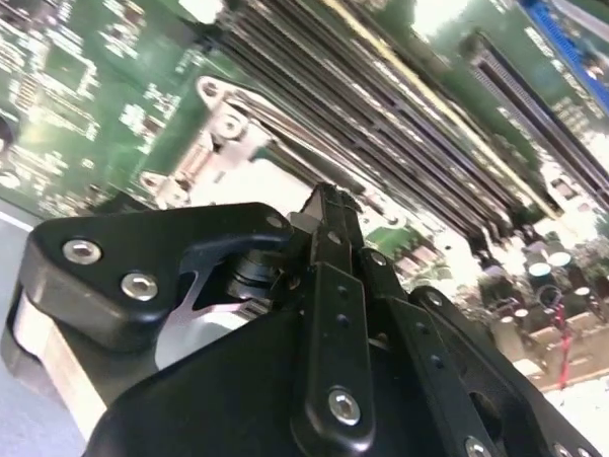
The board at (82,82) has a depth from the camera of 0.148 metres.
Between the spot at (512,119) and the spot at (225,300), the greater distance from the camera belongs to the spot at (512,119).
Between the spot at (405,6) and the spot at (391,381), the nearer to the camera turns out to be the spot at (391,381).
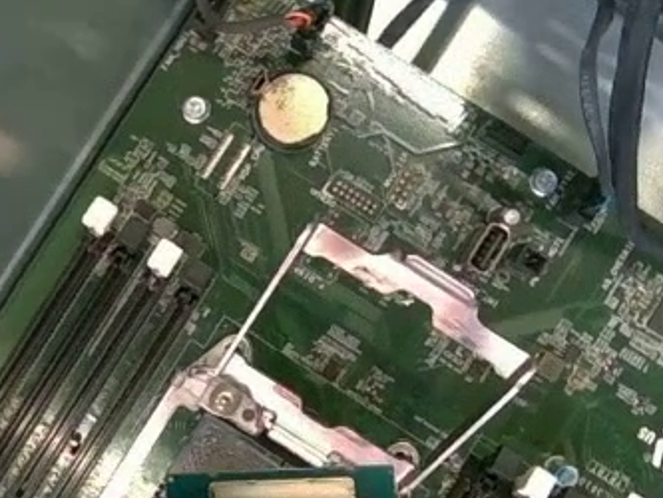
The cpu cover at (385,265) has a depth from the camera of 0.227 metres.
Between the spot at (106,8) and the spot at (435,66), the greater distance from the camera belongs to the spot at (435,66).
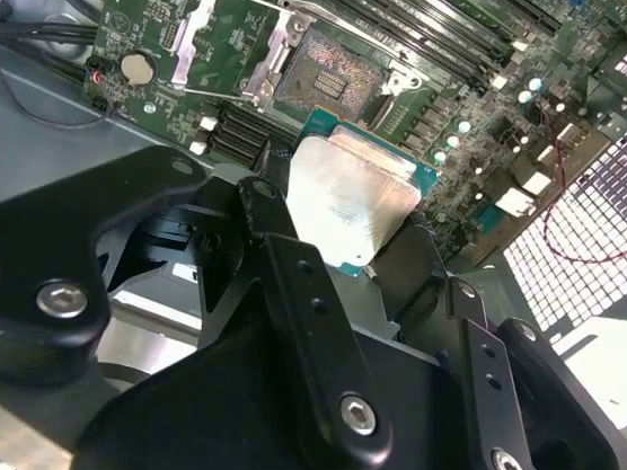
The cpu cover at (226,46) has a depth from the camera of 0.276 metres.
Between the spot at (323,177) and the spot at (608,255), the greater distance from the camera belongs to the spot at (608,255).
